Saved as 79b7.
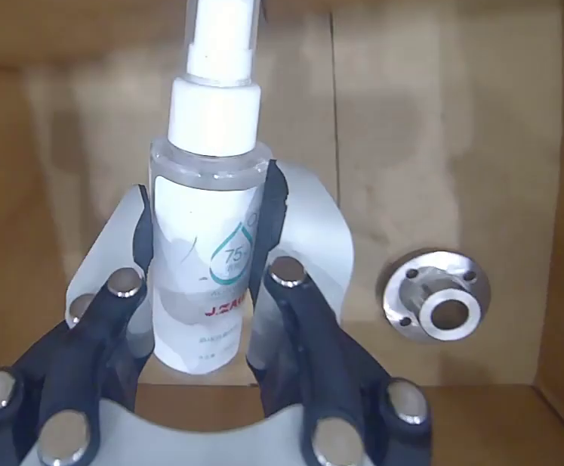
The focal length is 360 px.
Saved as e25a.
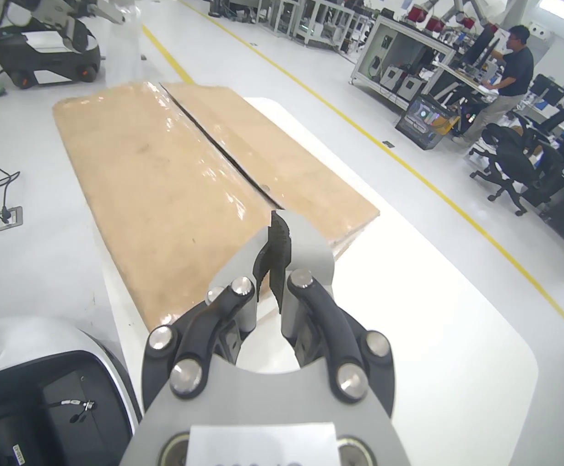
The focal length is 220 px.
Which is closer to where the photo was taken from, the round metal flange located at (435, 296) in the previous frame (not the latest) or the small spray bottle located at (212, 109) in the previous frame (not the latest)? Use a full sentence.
Of the round metal flange located at (435, 296) in the previous frame (not the latest) and the small spray bottle located at (212, 109) in the previous frame (not the latest), the lower depth value goes to the small spray bottle.

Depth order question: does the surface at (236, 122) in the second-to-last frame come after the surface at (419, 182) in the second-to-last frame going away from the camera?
no

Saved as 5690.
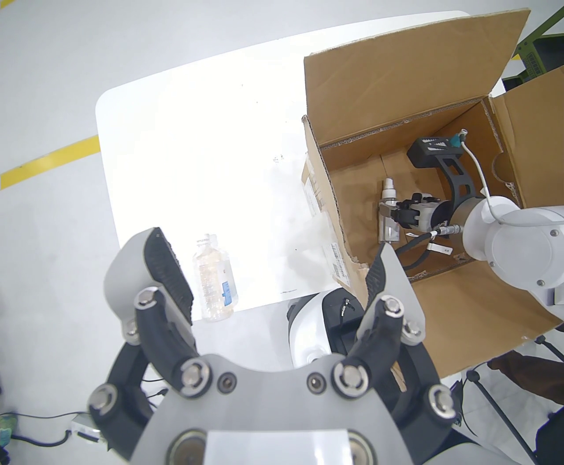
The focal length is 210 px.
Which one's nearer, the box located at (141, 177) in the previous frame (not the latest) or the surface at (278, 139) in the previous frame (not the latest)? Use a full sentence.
Of the box located at (141, 177) in the previous frame (not the latest) and the surface at (278, 139) in the previous frame (not the latest), the shallower in depth is the box located at (141, 177) in the previous frame (not the latest).

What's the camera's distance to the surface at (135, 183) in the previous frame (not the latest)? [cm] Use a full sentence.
Seen from the camera, the surface at (135, 183) in the previous frame (not the latest) lies at a depth of 18.3 cm.

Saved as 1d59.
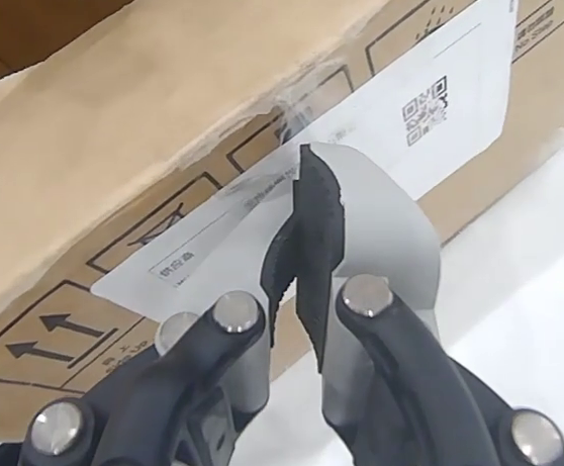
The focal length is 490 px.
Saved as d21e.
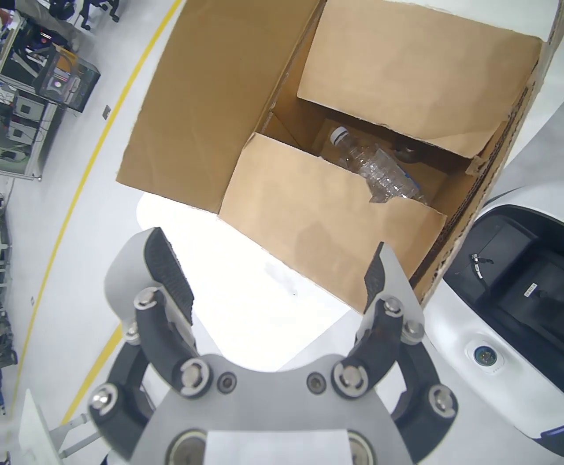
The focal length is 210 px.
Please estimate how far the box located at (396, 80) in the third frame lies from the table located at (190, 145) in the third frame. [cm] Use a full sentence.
distance from the box located at (396, 80) in the third frame to the table located at (190, 145) in the third frame is roughly 41.9 cm

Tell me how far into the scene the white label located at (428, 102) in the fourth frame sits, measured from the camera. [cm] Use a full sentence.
In camera coordinates, the white label located at (428, 102) in the fourth frame has a depth of 13.2 cm.

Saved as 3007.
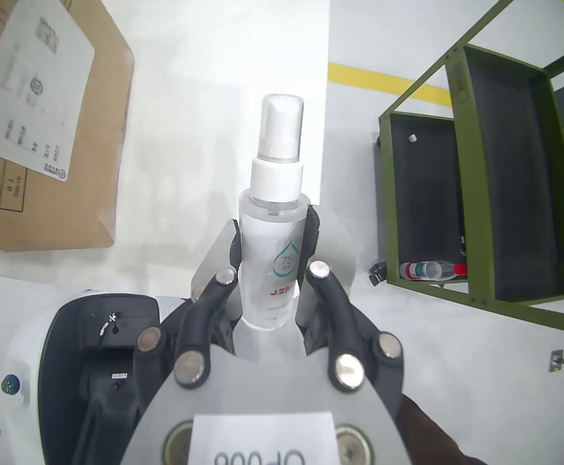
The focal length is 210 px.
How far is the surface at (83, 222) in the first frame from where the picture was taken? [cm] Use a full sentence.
The estimated depth of the surface at (83, 222) in the first frame from the camera is 21.5 cm.

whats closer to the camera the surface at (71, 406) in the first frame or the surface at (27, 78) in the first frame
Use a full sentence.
Of the two, the surface at (71, 406) in the first frame and the surface at (27, 78) in the first frame, the one nearest the camera is the surface at (71, 406) in the first frame.

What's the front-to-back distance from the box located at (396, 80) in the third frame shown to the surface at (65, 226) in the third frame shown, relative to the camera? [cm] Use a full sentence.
From the camera, the surface at (65, 226) in the third frame shown is more distant than the box located at (396, 80) in the third frame shown by 86.5 cm.

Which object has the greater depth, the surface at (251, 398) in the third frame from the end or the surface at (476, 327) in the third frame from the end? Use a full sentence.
Between the surface at (476, 327) in the third frame from the end and the surface at (251, 398) in the third frame from the end, the one that lies farther from the camera is the surface at (476, 327) in the third frame from the end.

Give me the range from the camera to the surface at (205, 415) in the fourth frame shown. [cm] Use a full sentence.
The surface at (205, 415) in the fourth frame shown lies at roughly 7.9 cm from the camera.

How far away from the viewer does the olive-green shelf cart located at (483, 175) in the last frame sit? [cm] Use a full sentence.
The olive-green shelf cart located at (483, 175) in the last frame appears at a camera distance of 45.3 cm.

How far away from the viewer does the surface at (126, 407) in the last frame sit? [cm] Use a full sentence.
The surface at (126, 407) in the last frame has a depth from the camera of 51.8 cm.

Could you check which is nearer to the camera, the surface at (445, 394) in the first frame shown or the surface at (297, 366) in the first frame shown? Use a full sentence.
Comparing the surface at (445, 394) in the first frame shown and the surface at (297, 366) in the first frame shown, the smaller distance from the camera belongs to the surface at (297, 366) in the first frame shown.

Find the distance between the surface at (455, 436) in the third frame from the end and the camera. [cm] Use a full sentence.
The distance from the camera to the surface at (455, 436) in the third frame from the end comes out to 6.7 cm.

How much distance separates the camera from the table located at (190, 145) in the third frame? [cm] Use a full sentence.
Looking through the camera, the table located at (190, 145) in the third frame is about 48.3 cm away.

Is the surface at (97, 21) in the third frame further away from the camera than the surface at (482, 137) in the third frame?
yes

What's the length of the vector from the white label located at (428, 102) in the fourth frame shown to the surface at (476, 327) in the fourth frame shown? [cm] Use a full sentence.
The white label located at (428, 102) in the fourth frame shown and the surface at (476, 327) in the fourth frame shown are 12.5 cm apart.

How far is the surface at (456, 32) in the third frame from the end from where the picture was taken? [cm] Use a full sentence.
From where the picture was taken, the surface at (456, 32) in the third frame from the end is about 11.6 cm away.

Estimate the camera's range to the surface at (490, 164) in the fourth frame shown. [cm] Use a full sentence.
Measured from the camera, the surface at (490, 164) in the fourth frame shown is 18.8 cm away.

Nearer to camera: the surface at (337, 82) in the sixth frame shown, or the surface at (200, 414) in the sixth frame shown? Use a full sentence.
The nearer to the camera, of the surface at (337, 82) in the sixth frame shown and the surface at (200, 414) in the sixth frame shown, is the surface at (200, 414) in the sixth frame shown.

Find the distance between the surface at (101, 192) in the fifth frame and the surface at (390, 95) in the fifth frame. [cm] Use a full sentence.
The actual distance between the surface at (101, 192) in the fifth frame and the surface at (390, 95) in the fifth frame is close to 237.1 cm.

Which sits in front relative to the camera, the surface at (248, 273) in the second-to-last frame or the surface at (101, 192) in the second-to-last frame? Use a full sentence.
Looking at the surface at (248, 273) in the second-to-last frame and the surface at (101, 192) in the second-to-last frame, what sits nearer the lens is the surface at (248, 273) in the second-to-last frame.

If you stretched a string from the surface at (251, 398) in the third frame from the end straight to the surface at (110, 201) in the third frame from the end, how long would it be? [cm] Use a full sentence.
The surface at (110, 201) in the third frame from the end lies at a distance from the surface at (251, 398) in the third frame from the end of about 4.9 cm.

